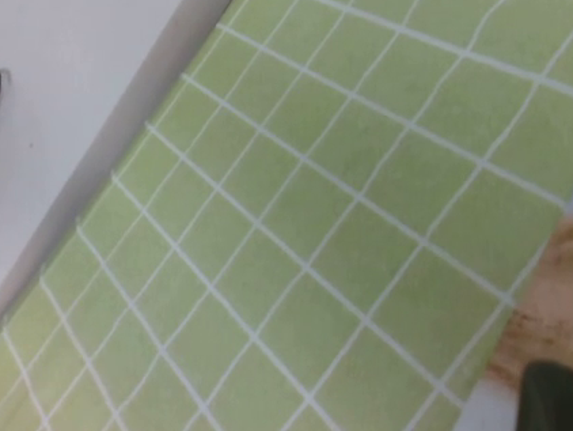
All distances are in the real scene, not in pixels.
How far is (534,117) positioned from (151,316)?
22.6 centimetres

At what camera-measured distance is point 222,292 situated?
0.412m

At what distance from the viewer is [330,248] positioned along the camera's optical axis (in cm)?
37.5

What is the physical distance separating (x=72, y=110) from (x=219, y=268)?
0.288m

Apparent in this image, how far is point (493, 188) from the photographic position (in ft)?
1.078

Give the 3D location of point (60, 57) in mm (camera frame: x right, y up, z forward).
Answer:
(-196, 137, 717)

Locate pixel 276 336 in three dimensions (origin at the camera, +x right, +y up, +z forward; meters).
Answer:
(-0.005, -0.055, 0.373)

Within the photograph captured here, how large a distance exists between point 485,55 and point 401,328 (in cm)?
13.0

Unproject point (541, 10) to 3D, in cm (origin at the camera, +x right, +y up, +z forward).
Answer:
(11.0, 8.9, 35.6)

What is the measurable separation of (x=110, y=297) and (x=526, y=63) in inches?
10.48

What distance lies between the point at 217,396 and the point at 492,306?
0.461 ft

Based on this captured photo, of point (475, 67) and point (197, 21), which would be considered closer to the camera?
point (475, 67)

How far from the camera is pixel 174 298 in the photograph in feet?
1.435

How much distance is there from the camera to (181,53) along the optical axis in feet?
2.053

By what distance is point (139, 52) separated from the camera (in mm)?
622

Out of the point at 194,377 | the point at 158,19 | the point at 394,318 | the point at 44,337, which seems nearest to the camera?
the point at 394,318

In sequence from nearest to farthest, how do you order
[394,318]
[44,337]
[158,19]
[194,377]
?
[394,318], [194,377], [44,337], [158,19]

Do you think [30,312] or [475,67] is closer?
[475,67]

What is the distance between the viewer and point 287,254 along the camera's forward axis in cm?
39.3

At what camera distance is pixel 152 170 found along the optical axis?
20.26 inches

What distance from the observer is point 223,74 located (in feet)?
1.674

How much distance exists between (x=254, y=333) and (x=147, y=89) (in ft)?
0.964
